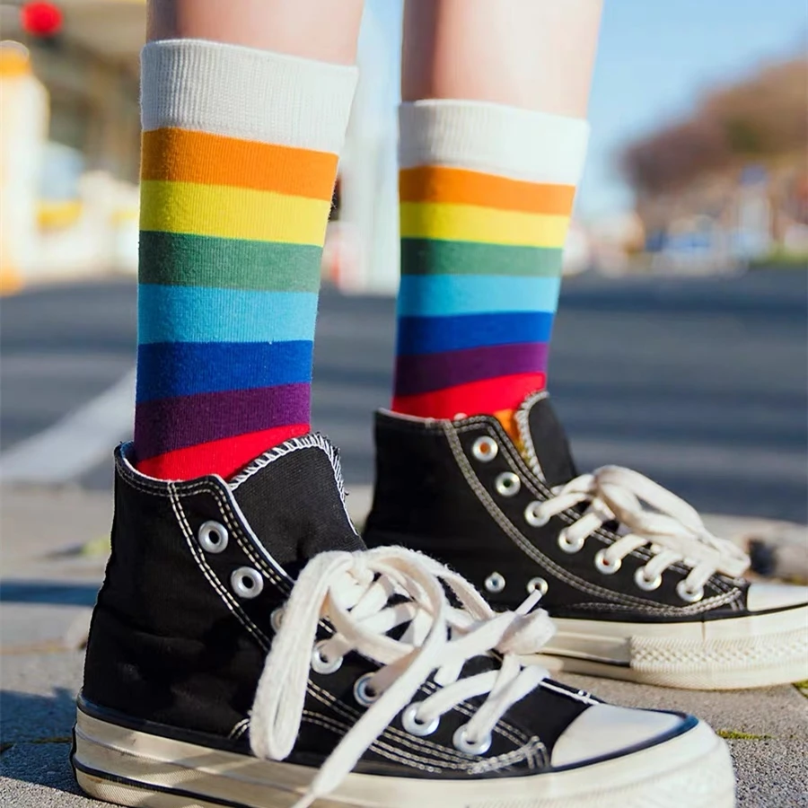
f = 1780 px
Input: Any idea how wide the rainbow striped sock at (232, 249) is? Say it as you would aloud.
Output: seventy-one millimetres
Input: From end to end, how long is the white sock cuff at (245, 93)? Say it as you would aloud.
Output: eighty-three millimetres
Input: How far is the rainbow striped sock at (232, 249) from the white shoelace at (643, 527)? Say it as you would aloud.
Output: two hundred seventy-one millimetres
